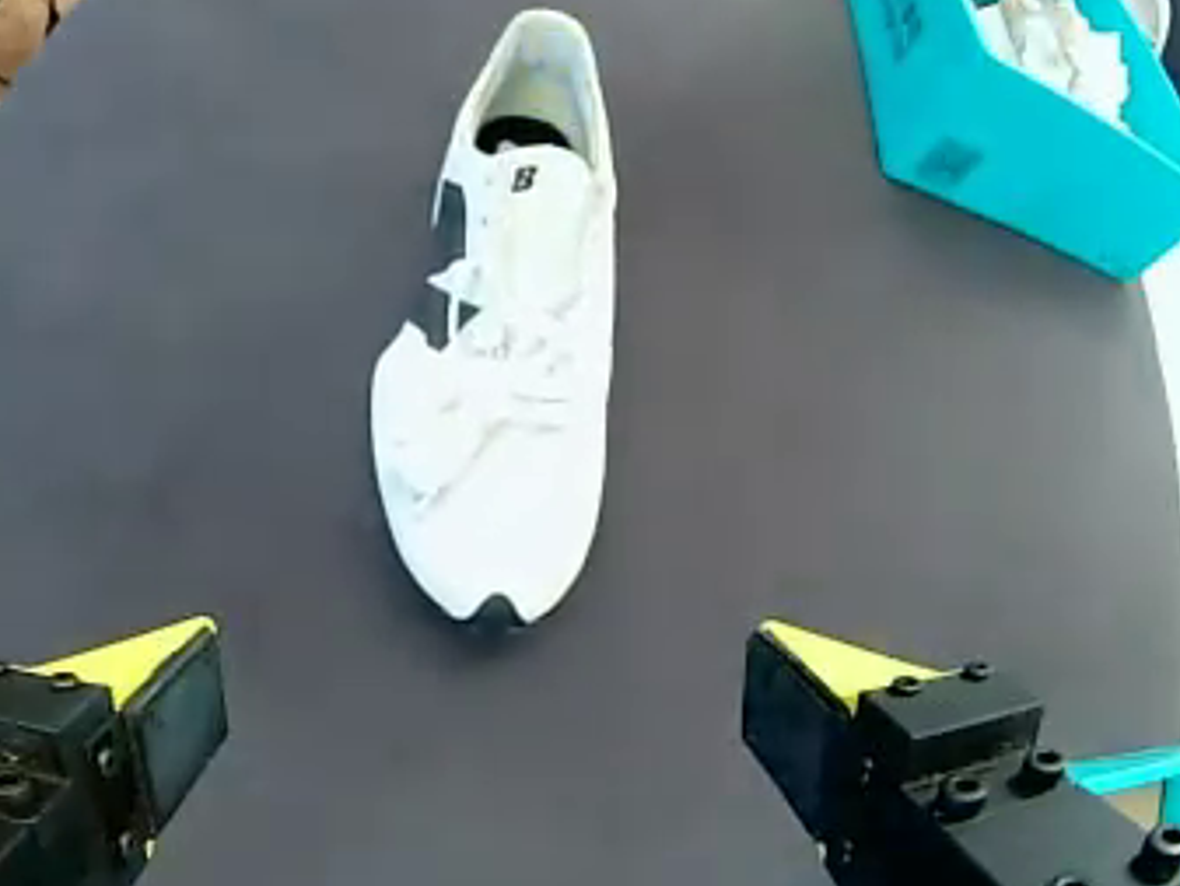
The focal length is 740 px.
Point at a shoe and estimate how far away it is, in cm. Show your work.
Pixel: (509, 330)
Endpoints: (424, 311), (613, 324)
Span in the image = √((613 − 424)² + (324 − 311)²) = 189 px
Real span ≈ 8.4 cm
Depth = focal length × real span / span in the image = 740 × 8.4 / 189 = 32.9 cm
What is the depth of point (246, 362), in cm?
37.0
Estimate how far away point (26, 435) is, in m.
0.338
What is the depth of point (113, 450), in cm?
34.2
